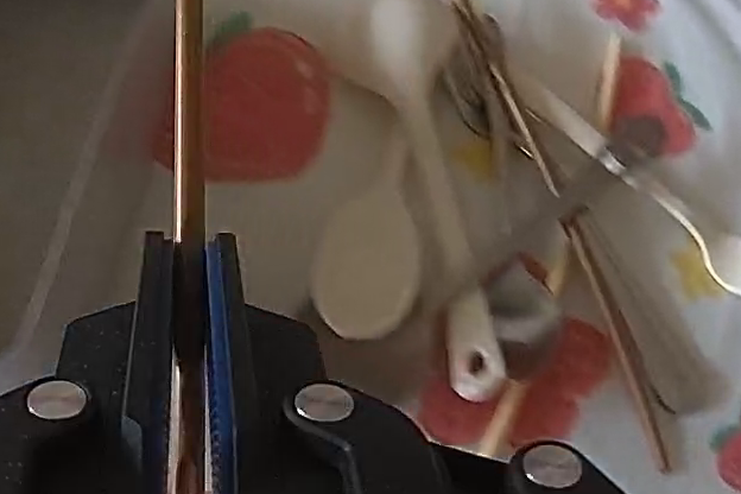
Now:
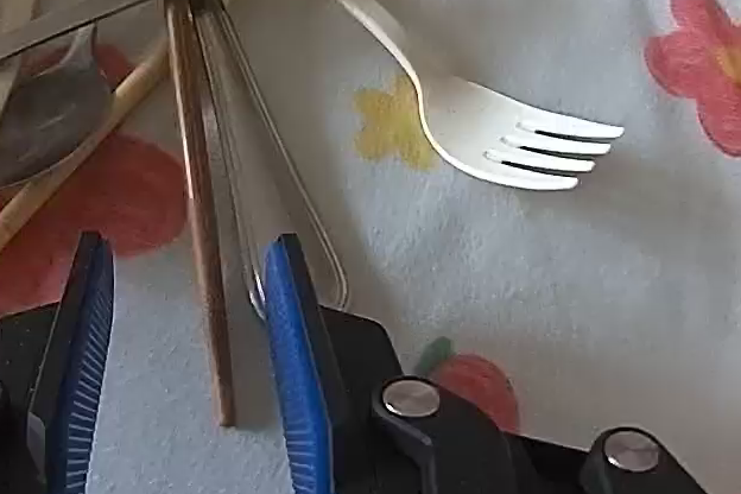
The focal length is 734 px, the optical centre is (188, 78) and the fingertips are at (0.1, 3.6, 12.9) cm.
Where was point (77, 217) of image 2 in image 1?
[553, 381]
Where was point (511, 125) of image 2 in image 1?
out of view
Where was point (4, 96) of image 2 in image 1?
[486, 310]
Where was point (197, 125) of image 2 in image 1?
[611, 306]
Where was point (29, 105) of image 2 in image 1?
[497, 310]
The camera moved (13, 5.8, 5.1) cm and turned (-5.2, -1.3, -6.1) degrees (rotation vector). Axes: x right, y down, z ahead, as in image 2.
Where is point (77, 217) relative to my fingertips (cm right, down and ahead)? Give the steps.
In image 1: (553, 381)
Lens distortion: too large to triangulate
Estimated depth ≈ 14.8 cm
Right of the camera = (x - centre x) × depth / focal length = (77 - 188) × 14.8 / 734 = -2.2 cm
Down from the camera = (y - centre y) × depth / focal length = (217 - 78) × 14.8 / 734 = 2.8 cm
Offset = (right, down, depth) - fingertips = (-2.2, 2.8, 14.8) - (0.1, 3.6, 12.9) = (-2.3, -0.8, 1.9) cm
Would closing now pinch that exact spot? no
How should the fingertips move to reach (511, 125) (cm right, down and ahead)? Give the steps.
In image 1: out of view, so can't triangulate
Estimated depth ≈ 15.0 cm
Right of the camera ≈ 7.1 cm
Down from the camera ≈ 1.0 cm
Offset = (right, down, depth) - fingertips = (7.1, 1.0, 15.0) - (0.1, 3.6, 12.9) = (7.0, -2.6, 2.1) cm
Would closing now pinch that exact spot? no
